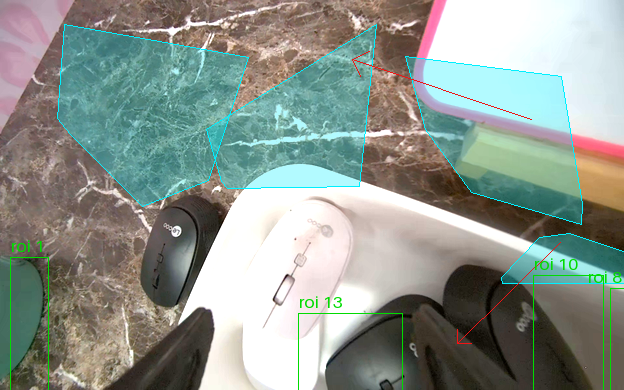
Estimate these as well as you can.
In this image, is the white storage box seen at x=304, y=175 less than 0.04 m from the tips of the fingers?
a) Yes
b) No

b)

